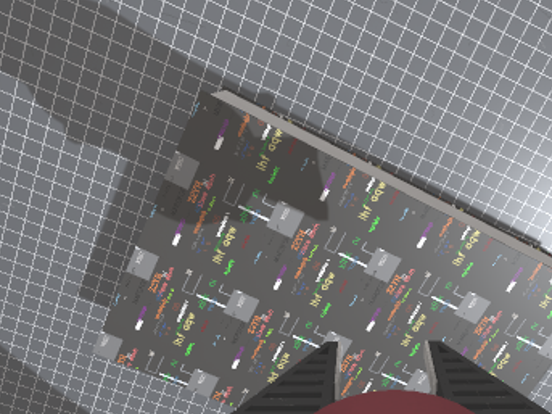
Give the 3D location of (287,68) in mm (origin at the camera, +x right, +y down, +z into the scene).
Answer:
(8, -68, 215)

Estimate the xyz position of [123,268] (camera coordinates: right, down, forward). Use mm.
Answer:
(-80, 34, 267)

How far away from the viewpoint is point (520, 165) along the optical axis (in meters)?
0.21

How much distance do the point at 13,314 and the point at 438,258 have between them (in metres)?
0.24

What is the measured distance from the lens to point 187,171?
0.674 ft

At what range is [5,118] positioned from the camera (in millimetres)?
249

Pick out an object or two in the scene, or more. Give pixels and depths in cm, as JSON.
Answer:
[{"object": "book", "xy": [324, 268], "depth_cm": 20.9}]

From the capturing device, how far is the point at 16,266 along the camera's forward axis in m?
0.28

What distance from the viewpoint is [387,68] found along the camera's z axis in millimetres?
205

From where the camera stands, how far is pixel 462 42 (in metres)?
0.19

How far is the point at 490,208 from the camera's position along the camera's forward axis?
8.57 inches

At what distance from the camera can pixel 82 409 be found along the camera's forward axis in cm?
30.6
